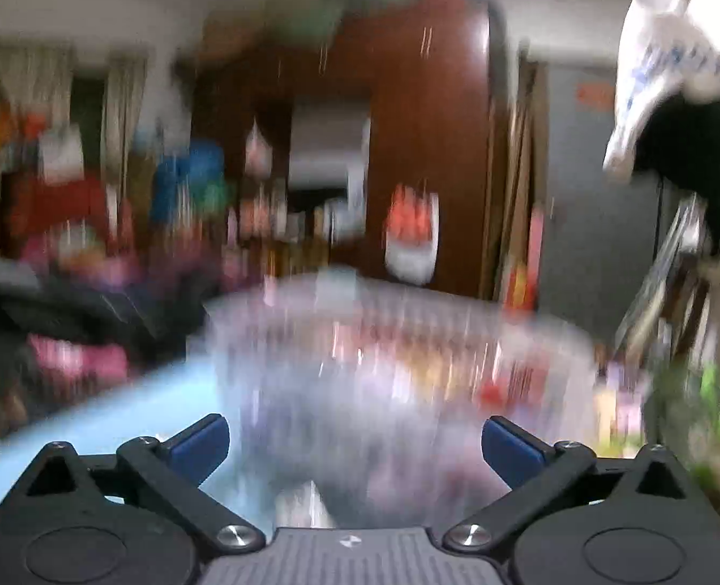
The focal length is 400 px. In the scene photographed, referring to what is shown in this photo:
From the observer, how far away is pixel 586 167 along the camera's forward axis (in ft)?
6.912

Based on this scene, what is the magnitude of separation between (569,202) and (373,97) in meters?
1.414

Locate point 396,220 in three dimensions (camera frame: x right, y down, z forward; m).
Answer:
(0.223, -0.438, 2.402)

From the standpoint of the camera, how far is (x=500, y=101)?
2241 millimetres

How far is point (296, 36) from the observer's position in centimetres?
257.3

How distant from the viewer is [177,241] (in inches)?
115.67

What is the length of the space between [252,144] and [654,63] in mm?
2887

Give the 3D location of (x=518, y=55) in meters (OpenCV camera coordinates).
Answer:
(1.124, -1.717, 2.337)

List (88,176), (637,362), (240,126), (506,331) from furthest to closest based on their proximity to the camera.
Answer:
(240,126) > (88,176) > (637,362) > (506,331)

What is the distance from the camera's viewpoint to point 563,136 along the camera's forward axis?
2134 millimetres

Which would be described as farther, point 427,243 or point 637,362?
point 427,243

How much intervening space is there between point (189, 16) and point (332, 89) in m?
2.306

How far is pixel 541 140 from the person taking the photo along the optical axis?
89.93 inches

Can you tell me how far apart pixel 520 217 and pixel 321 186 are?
1488mm

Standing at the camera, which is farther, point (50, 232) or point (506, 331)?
point (50, 232)

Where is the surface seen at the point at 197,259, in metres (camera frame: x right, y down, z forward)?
(-0.545, -0.118, 1.267)

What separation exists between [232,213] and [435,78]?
6.167 feet

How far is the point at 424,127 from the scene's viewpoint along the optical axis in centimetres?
227.5

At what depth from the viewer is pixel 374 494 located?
0.745 ft

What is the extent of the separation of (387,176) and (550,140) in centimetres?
108.2

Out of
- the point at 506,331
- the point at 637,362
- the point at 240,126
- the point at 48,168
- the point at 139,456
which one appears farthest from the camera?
the point at 240,126

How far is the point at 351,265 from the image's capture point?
2696mm

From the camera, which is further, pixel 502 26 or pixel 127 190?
pixel 127 190
